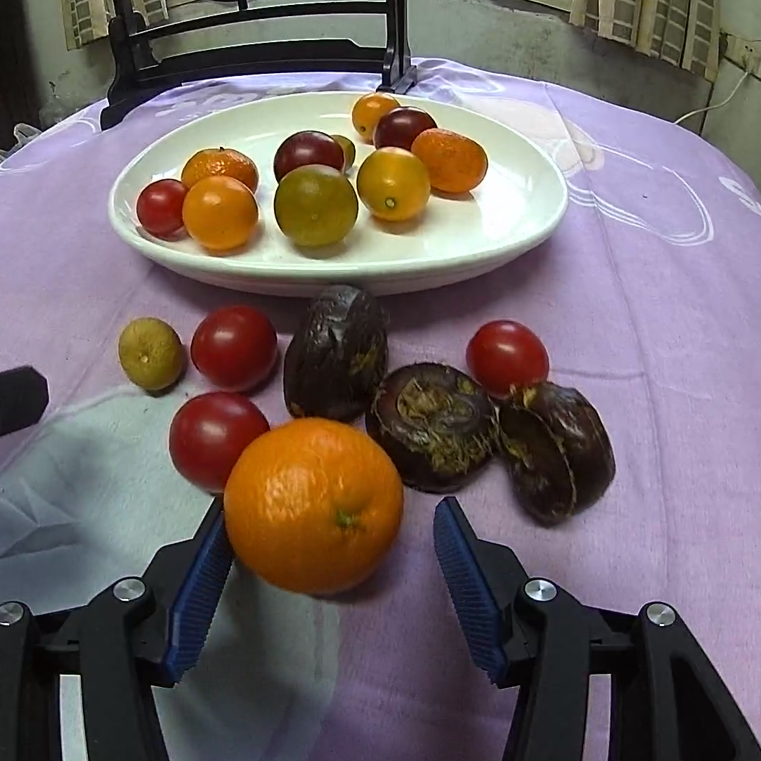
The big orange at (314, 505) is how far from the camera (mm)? About 92 mm from the camera.
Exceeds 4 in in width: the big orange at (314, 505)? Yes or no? no
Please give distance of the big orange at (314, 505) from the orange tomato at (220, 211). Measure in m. The distance is about 0.143 m.
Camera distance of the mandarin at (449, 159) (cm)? 20.4 cm from the camera.
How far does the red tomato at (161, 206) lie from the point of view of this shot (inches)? The depth is 7.3 in.
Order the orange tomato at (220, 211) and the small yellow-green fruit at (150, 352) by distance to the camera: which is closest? The small yellow-green fruit is closest.
